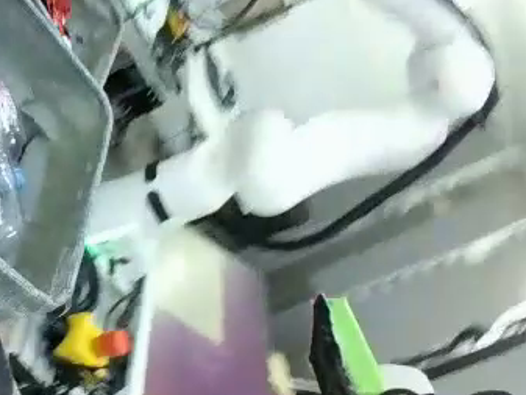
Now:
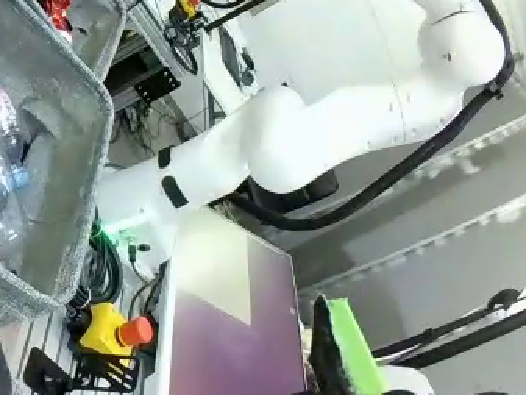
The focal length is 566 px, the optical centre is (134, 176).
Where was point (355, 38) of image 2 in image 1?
[336, 70]
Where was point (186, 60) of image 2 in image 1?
[170, 80]
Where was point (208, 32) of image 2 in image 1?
[194, 53]
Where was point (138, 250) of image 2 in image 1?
[117, 263]
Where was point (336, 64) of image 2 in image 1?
[315, 95]
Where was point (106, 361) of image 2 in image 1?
[81, 371]
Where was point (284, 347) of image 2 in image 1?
[254, 368]
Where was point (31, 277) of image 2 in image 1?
[29, 275]
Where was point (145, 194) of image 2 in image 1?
[130, 207]
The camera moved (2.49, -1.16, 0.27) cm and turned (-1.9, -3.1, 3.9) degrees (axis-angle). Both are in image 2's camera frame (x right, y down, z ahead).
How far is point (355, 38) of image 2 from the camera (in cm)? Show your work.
Same point in image 1: (336, 70)
Lens distortion: too large to triangulate
Depth ≈ 339.5 cm
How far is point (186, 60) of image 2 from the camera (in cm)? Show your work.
Same point in image 1: (170, 80)
Lens distortion: small
Without the rotation = (170, 80) rotated by (1.9, 3.1, -3.9) degrees = (194, 57)
Parallax in x = 194 - 186 = 8 px, too small to triangulate
Depth ≈ 195.4 cm
